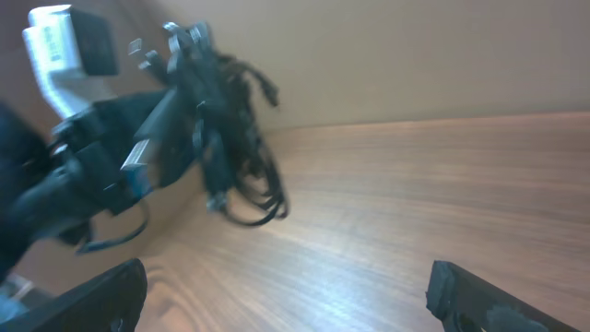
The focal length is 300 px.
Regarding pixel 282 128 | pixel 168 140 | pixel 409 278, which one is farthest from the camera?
pixel 282 128

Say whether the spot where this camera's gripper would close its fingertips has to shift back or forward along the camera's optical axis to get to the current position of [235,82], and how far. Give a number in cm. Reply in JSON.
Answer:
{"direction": "forward", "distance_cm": 7.5}

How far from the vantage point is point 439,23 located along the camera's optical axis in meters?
0.53

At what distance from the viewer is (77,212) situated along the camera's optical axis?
0.703ft

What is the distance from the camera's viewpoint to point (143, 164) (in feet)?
0.61

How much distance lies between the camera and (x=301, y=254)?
582 mm

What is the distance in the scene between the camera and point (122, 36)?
884mm

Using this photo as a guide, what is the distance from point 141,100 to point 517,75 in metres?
0.60

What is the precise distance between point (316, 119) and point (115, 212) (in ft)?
2.52

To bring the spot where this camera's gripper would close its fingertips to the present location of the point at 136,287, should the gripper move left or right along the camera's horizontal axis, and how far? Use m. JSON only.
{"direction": "left", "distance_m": 0.046}

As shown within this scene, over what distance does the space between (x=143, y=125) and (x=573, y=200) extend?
52.4 cm

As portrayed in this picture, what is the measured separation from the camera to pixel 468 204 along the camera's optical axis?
475 millimetres

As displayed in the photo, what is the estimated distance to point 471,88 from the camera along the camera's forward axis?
23.00 inches

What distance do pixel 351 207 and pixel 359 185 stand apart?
5.7 cm

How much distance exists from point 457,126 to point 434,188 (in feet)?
0.56

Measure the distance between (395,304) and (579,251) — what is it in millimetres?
229

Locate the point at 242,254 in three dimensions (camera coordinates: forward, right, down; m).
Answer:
(0.671, -0.110, 0.199)

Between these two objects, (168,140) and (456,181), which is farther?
(456,181)

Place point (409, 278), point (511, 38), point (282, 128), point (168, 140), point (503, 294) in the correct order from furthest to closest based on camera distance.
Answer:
point (282, 128), point (511, 38), point (409, 278), point (168, 140), point (503, 294)

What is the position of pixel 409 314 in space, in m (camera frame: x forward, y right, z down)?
(0.400, 0.159, 0.202)

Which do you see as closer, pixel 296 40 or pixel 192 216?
pixel 296 40

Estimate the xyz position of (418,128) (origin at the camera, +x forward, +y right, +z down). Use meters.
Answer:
(0.677, 0.287, -0.083)

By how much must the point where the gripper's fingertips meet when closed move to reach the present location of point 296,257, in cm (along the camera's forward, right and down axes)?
(48.6, 0.9, 14.5)

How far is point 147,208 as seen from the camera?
93.5cm

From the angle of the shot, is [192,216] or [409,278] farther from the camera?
[192,216]

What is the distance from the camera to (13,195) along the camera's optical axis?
0.21m

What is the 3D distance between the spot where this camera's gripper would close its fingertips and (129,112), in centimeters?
16.0
